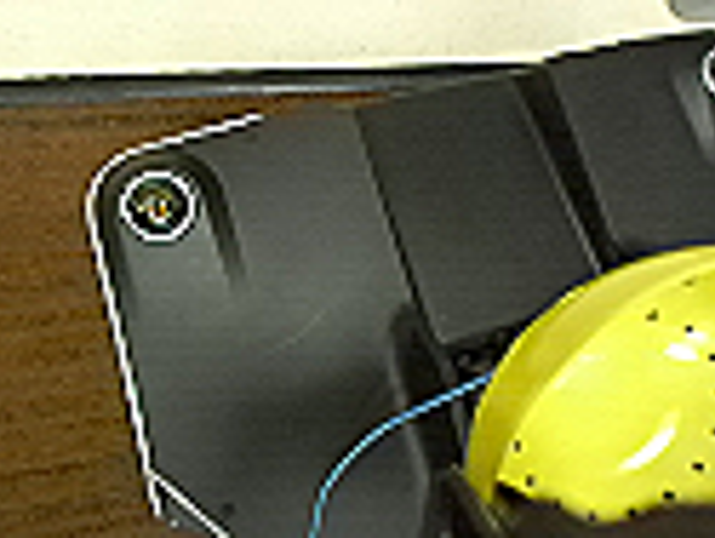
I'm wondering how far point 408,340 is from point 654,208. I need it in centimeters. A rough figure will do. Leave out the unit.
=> 27
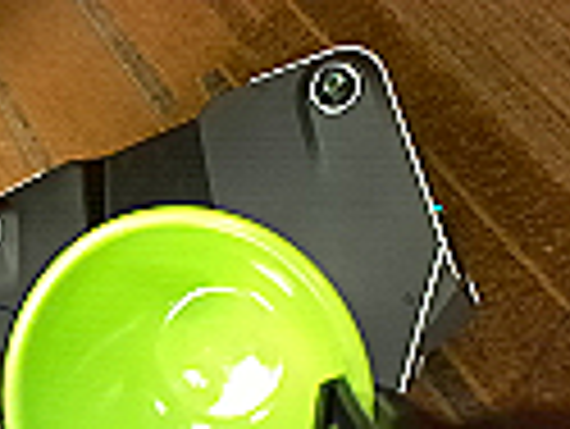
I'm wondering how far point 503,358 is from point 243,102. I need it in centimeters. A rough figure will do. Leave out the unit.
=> 53
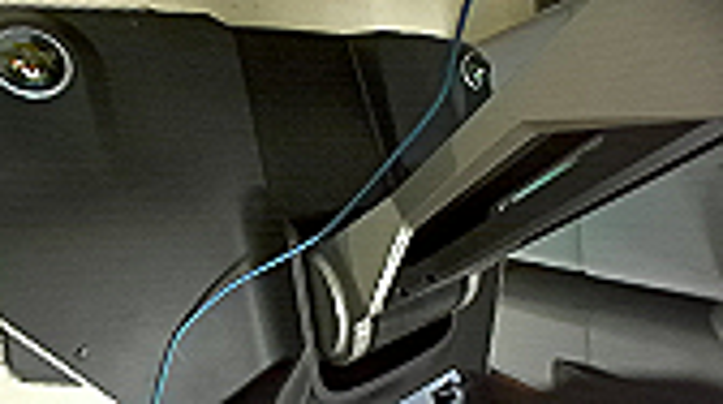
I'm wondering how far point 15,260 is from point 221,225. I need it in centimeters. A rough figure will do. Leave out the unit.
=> 16
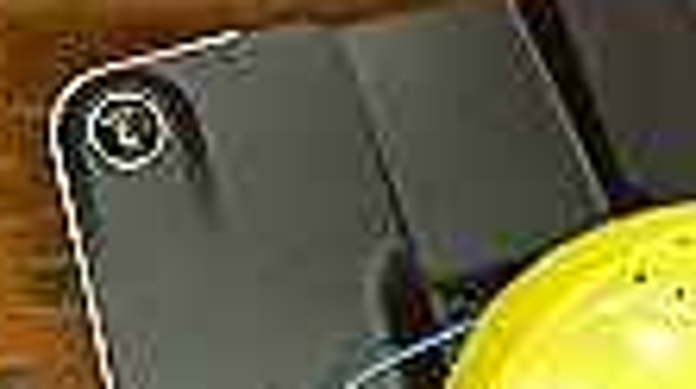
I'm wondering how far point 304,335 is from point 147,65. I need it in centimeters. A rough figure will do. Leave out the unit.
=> 23
